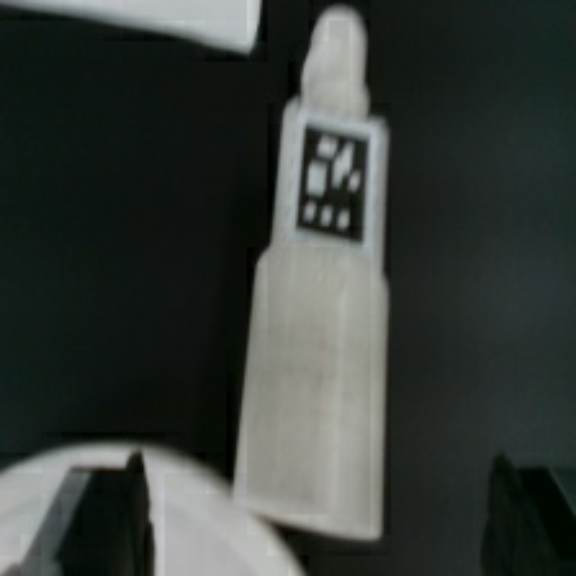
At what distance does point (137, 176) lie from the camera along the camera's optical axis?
0.151 meters

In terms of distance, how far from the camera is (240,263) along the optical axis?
14.9 centimetres

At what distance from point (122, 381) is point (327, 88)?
0.091 meters

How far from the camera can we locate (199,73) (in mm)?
156

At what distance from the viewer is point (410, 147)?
0.156m

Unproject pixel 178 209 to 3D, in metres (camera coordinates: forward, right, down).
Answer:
(0.151, -0.042, -0.015)

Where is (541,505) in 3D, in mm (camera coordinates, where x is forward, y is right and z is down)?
(72, 44, 22)

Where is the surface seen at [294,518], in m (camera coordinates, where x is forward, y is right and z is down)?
(0.105, 0.001, 0.034)

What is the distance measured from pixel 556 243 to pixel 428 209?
0.049 meters

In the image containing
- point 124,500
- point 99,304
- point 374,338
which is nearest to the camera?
point 124,500

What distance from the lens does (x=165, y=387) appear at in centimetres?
14.4

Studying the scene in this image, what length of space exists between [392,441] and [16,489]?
0.122 m

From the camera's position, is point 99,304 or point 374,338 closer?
point 374,338

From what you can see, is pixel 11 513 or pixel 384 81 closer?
pixel 11 513

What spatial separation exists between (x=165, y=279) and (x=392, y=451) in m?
0.088

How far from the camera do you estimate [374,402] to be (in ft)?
0.360

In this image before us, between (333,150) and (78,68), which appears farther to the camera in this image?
(78,68)

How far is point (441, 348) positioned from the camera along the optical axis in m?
0.148

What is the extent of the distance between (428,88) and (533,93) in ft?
0.138

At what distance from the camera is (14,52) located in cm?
15.4

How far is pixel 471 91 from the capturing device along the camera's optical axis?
6.28 inches

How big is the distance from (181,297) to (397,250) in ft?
0.263

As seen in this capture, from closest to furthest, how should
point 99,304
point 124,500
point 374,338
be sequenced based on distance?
1. point 124,500
2. point 374,338
3. point 99,304
